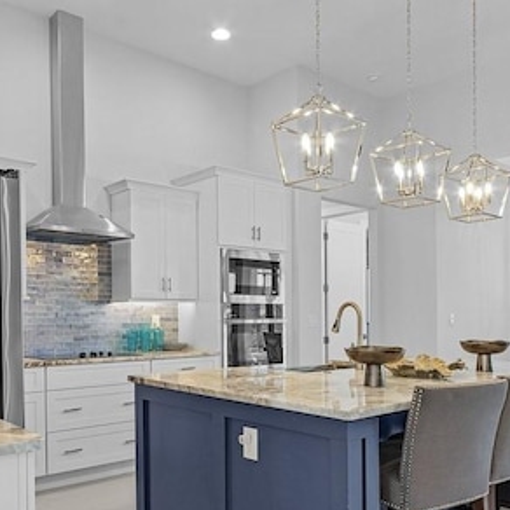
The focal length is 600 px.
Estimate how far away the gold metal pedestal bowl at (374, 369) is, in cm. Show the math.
Opposite edges: (345, 353), (403, 353)
True size ≈ 25.1 cm
Size in pixels = 403 - 345 = 58 px
Distance = focal length * true size / size in pixels = 600 * 25.1 / 58 = 259.7 cm
